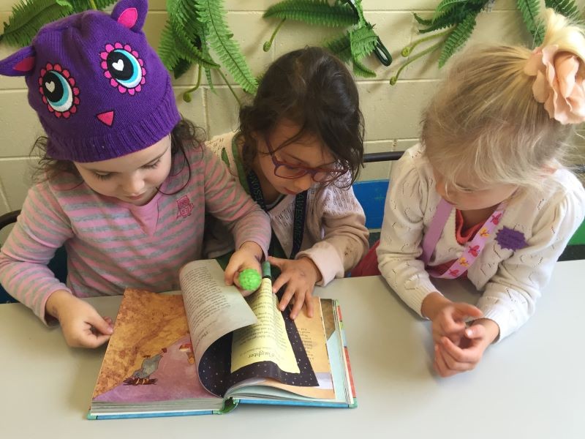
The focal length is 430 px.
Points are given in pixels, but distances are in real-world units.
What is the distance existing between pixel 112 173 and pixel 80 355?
303 mm

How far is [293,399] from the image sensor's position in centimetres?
61

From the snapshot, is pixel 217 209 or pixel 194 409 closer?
pixel 194 409

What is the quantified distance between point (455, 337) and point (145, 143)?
0.59 m

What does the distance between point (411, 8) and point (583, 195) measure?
2.91 ft

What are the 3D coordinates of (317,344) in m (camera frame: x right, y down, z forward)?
(0.04, 0.21, 0.71)

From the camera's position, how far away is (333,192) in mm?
1033

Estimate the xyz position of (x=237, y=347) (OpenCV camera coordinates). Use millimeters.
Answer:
(-86, 199, 659)

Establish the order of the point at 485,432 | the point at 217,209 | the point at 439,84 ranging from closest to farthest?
the point at 485,432 → the point at 439,84 → the point at 217,209

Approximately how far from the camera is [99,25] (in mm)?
603

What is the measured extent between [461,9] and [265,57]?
0.64 m

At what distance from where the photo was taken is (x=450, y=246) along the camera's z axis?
866 millimetres

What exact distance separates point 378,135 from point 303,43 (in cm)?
46

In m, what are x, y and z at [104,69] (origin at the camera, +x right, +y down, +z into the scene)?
(-0.26, -0.21, 0.59)

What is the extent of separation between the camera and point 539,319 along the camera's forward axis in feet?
2.61

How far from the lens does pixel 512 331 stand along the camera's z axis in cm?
75

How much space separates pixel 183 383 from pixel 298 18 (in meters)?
1.07

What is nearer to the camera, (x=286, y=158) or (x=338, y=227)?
(x=286, y=158)

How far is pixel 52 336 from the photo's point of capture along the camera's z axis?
2.39 ft

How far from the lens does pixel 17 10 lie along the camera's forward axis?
44.6 inches

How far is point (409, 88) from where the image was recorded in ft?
5.06

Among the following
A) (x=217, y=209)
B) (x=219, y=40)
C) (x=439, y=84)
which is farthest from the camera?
(x=219, y=40)
